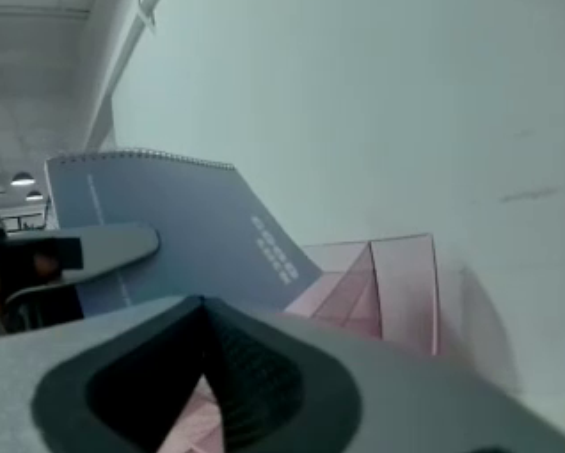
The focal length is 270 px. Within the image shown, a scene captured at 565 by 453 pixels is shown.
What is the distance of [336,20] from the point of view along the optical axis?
0.413m

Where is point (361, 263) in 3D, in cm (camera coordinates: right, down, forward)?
(10.6, 5.1, 37.0)

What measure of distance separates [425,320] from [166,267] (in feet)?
1.342

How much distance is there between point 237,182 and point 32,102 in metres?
4.662

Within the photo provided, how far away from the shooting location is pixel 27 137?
10.635 ft

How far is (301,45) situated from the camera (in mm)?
479

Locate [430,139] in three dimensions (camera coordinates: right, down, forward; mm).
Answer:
(231, -122, 387)

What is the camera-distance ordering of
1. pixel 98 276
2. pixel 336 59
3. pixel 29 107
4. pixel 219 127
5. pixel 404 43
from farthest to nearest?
pixel 29 107
pixel 219 127
pixel 336 59
pixel 404 43
pixel 98 276

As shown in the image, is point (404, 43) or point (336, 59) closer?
point (404, 43)

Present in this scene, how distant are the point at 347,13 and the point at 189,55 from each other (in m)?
0.611

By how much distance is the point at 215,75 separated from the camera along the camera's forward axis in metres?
0.685

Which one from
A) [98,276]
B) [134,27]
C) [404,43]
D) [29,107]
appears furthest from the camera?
[29,107]

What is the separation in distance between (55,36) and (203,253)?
3.534m

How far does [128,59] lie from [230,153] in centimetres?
115.2

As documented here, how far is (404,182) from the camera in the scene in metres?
0.433

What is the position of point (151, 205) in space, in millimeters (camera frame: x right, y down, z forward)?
(-104, -15, 198)

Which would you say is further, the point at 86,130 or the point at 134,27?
the point at 86,130

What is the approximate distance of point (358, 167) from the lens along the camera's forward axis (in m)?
0.482

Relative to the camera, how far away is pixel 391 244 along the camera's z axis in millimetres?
413

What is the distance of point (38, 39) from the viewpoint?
1.688 m

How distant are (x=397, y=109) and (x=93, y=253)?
1.484 ft

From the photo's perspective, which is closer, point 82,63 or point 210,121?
point 210,121

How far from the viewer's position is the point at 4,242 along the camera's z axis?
0.316 feet
